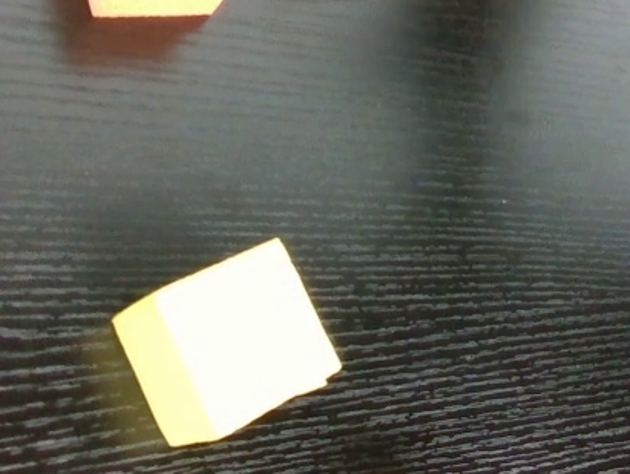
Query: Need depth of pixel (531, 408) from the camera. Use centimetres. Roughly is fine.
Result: 30 cm
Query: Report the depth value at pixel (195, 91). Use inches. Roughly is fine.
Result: 11 in
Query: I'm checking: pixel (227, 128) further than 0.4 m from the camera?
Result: no
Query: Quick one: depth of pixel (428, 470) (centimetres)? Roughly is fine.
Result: 28 cm
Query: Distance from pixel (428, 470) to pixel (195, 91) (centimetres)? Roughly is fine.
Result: 13 cm
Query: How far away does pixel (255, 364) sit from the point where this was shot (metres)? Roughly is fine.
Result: 0.22 m
